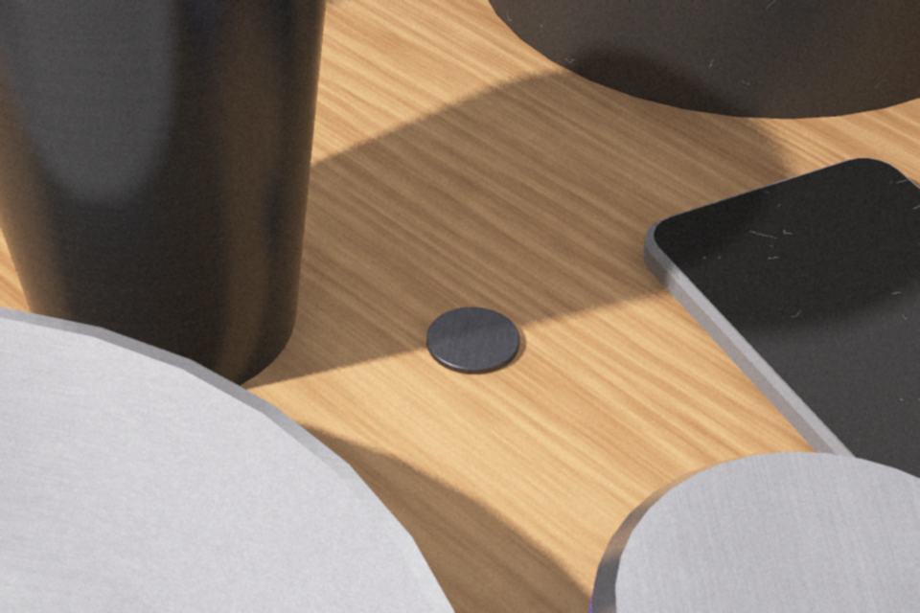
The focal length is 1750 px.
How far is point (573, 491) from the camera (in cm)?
37.6
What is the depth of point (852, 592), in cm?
31.2
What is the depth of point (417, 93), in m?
0.489
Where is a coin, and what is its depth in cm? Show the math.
Position in the image: (472, 340)
Opposite edges: (426, 340), (518, 340)
Apparent span = 518 - 426 = 92 px
Physical span ~ 2.1 cm
Distance from the camera = focal length * physical span / apparent span = 1750 * 2.1 / 92 = 39.9 cm
